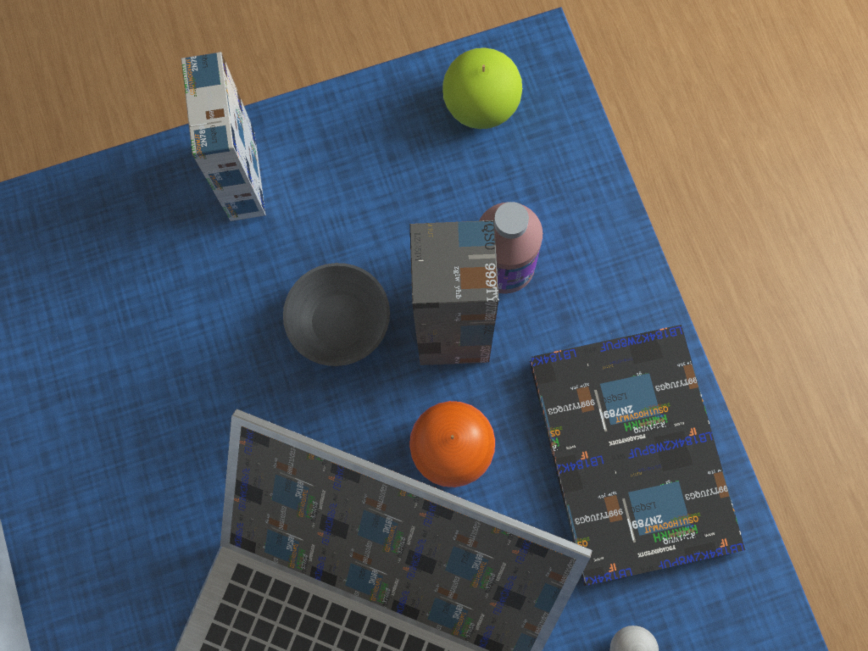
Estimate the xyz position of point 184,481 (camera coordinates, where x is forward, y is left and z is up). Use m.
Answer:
(1.024, 0.238, -0.149)

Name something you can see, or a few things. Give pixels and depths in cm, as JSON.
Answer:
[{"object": "book", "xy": [635, 454], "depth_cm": 100.3}, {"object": "box", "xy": [222, 136], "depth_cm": 93.2}]

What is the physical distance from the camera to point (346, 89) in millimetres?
1126

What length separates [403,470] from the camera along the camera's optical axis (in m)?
1.023

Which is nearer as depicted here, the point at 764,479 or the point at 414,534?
the point at 414,534

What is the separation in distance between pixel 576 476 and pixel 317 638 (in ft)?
0.917

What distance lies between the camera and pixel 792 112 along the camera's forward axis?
178.9 cm

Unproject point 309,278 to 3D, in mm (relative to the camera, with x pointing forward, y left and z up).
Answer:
(1047, 121, 46)

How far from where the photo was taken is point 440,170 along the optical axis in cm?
110.1

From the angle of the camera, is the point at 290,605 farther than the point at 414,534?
Yes

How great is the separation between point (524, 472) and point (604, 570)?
11.7 centimetres

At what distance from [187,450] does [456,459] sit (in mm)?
268

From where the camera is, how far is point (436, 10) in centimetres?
184.8

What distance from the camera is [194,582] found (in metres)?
1.000

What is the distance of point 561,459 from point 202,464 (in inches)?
13.48

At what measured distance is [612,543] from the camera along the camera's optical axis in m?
0.983

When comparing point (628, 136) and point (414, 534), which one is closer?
point (414, 534)

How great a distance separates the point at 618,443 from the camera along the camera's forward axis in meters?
1.006
